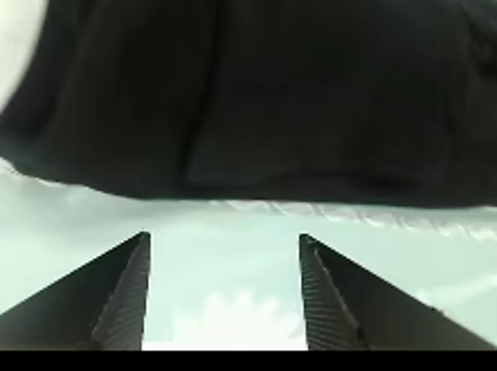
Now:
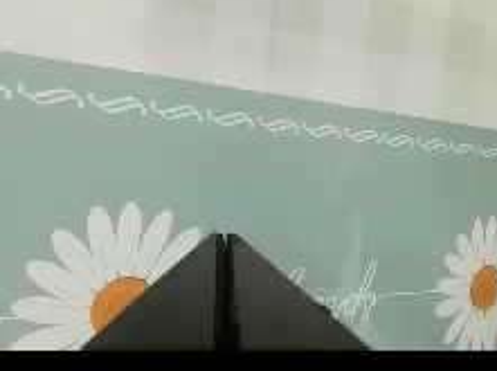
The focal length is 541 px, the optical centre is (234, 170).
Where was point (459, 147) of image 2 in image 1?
out of view
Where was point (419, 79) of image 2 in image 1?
out of view
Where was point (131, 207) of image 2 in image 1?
[245, 297]
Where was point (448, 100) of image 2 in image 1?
out of view
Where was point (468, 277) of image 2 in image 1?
out of view
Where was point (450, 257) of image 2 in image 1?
out of view
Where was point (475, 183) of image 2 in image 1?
out of view
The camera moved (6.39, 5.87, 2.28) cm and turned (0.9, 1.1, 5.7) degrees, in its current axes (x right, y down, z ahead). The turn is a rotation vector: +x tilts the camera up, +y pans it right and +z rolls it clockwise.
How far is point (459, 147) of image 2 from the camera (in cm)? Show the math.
Match in image 1: out of view, so can't triangulate
Estimated depth ≈ 41.5 cm
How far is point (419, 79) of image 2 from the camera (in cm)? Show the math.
Match in image 1: out of view, so can't triangulate
Estimated depth ≈ 38.8 cm
